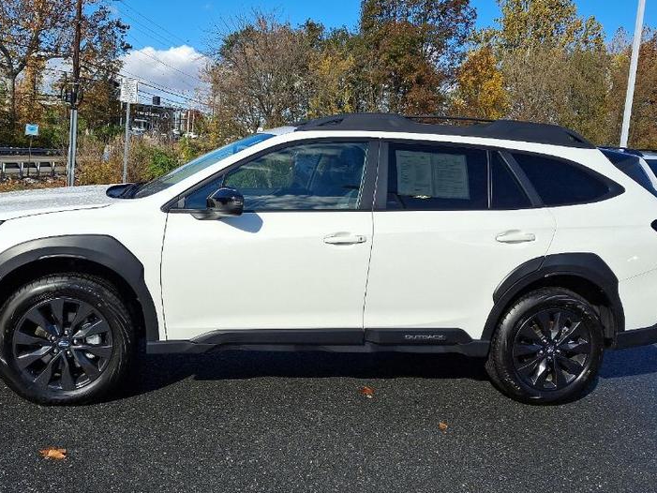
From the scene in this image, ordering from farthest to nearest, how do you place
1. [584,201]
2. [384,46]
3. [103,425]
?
[384,46] → [584,201] → [103,425]

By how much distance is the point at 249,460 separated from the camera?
10.2 ft

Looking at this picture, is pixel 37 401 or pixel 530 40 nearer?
pixel 37 401

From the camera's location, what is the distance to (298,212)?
3573 millimetres

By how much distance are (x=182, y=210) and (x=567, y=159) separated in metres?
2.47

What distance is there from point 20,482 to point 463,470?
2116 mm

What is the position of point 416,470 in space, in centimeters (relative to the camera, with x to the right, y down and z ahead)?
(43, 111, 315)

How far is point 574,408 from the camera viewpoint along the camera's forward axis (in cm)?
409

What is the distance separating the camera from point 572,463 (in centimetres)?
336

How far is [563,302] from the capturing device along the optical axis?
3.91 meters

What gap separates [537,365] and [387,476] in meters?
1.41

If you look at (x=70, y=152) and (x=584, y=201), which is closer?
(x=584, y=201)

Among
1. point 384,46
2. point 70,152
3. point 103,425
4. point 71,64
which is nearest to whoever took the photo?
point 103,425

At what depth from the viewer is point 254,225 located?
348 centimetres

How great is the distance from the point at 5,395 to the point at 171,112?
152 ft

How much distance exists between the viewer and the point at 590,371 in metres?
4.04

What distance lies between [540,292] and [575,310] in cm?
25

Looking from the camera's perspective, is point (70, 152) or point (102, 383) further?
point (70, 152)

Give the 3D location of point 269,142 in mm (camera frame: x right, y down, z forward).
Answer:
(-359, -629, 3695)

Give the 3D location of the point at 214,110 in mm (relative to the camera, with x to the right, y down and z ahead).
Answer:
(-3477, -4147, 18364)

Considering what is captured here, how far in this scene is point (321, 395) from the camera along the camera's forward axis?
155 inches

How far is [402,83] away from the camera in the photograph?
1192 inches

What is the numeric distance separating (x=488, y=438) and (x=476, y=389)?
72 cm
